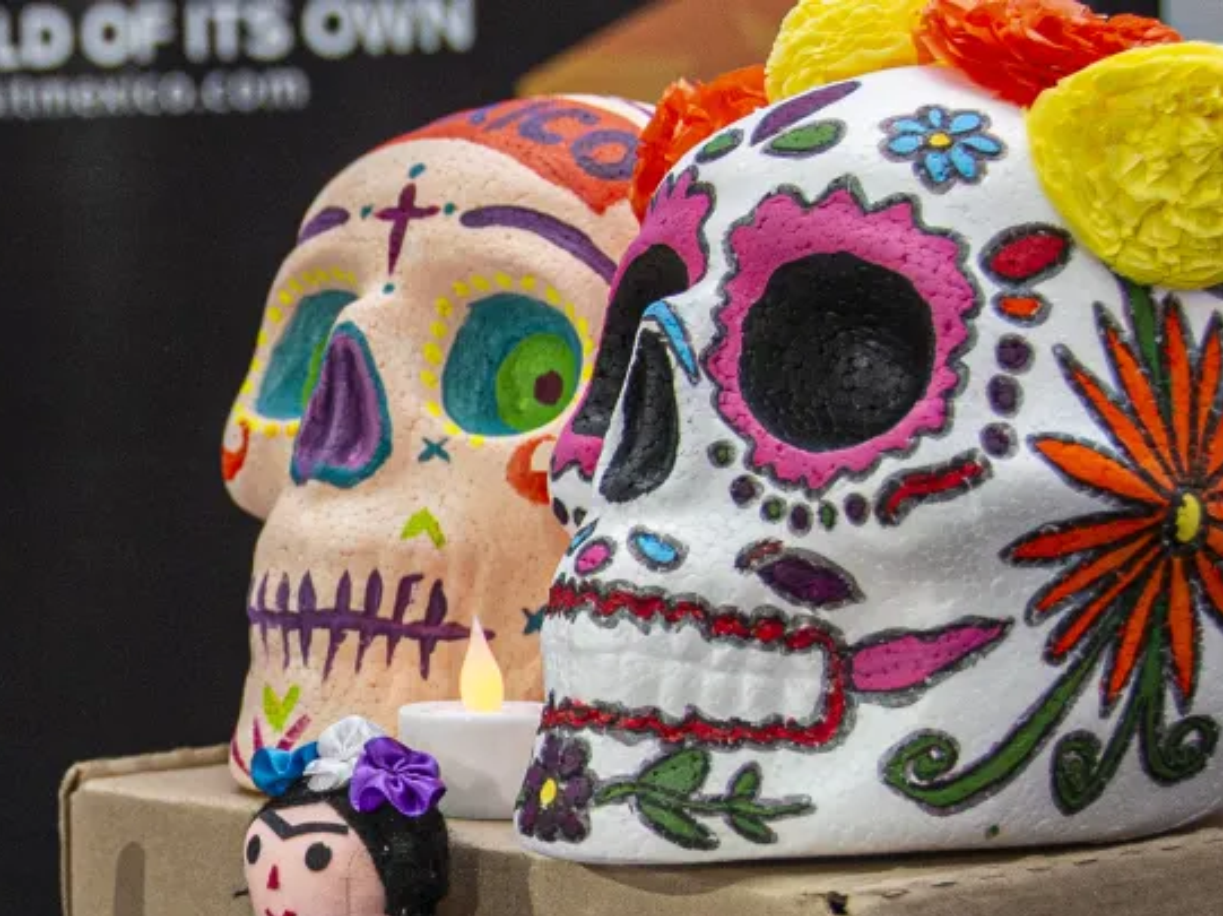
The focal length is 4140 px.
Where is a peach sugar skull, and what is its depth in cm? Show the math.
Location: (421, 412)
Opposite edges: (299, 742), (525, 98)
Apparent size = √((525 - 299)² + (742 - 98)²) = 683 px
True size ≈ 17.5 cm
Depth = focal length × true size / apparent size = 4140 × 17.5 / 683 = 106.1 cm
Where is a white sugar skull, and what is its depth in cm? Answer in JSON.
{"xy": [946, 503], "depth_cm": 87.2}
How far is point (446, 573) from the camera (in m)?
1.040
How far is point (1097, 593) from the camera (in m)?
0.878
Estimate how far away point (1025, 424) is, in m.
0.868
